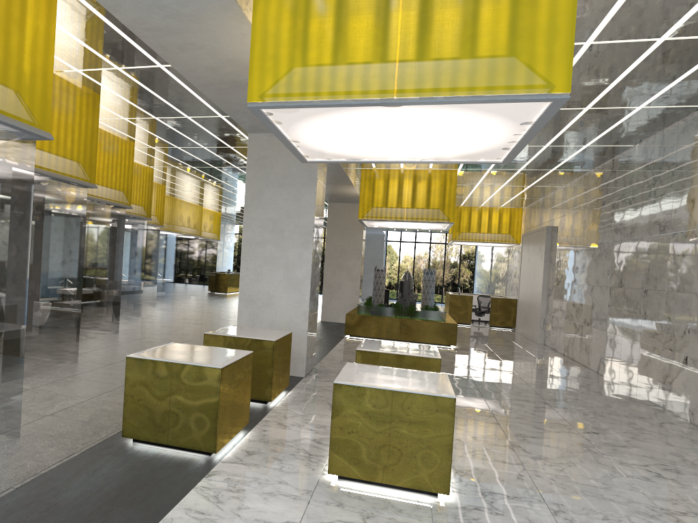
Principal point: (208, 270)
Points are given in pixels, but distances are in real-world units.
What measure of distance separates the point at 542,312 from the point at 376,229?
65.7 ft

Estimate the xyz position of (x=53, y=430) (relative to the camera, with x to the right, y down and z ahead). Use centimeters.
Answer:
(-209, 217, 786)

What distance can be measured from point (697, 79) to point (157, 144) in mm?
12808

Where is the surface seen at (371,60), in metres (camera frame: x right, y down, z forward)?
(1.66, -2.13, 5.89)

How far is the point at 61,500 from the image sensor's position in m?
5.68

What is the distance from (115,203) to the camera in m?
16.9

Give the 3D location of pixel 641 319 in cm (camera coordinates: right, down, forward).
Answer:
(989, 113, 1326)

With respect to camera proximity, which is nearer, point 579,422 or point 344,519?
point 344,519

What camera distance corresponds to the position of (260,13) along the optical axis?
6261 mm

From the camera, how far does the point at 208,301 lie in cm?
3420

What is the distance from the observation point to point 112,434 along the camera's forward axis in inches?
310

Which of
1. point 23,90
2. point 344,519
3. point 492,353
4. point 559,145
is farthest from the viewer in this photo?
point 492,353

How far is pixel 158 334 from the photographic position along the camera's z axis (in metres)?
18.2

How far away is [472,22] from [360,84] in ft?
3.75

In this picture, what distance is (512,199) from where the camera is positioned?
2522 centimetres

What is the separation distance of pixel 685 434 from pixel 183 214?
27397 millimetres

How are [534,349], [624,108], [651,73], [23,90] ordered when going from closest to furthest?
[23,90] < [651,73] < [624,108] < [534,349]

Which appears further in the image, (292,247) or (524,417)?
(292,247)

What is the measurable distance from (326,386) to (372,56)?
7596mm

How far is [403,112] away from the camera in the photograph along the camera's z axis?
6.23m

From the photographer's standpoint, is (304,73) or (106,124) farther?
(106,124)

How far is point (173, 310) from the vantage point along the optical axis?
87.5 feet

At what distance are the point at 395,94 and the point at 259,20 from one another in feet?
5.51
